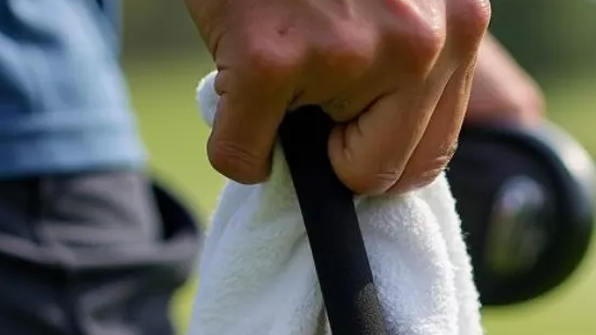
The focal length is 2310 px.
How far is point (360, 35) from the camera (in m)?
0.723
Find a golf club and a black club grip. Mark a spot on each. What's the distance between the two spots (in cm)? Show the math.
Golf club: pixel (523, 208), depth: about 96.4 cm
Black club grip: pixel (343, 276), depth: about 76.0 cm
Gap across the image: about 7.1 cm
Depth gap = 96.4 - 76.0 = 20.4 cm
Straight-line distance = sqrt(gap across the image^2 + depth gap^2) = sqrt(7.1^2 + 20.4^2) = 21.6 cm
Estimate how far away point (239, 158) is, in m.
0.761
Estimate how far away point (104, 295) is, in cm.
86.9
